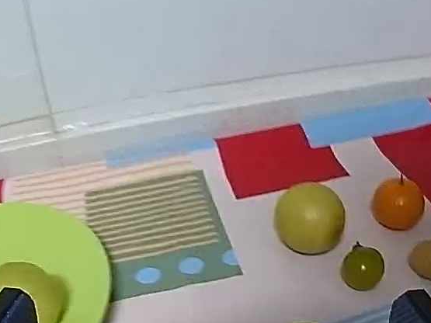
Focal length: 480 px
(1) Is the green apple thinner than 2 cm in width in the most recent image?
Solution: no
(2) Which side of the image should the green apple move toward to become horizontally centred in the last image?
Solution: left
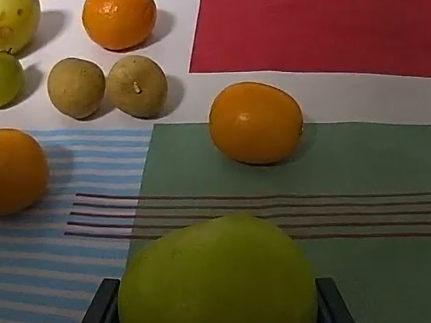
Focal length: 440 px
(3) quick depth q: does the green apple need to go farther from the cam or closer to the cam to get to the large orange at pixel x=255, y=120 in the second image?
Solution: farther
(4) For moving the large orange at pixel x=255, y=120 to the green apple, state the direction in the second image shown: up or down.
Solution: down
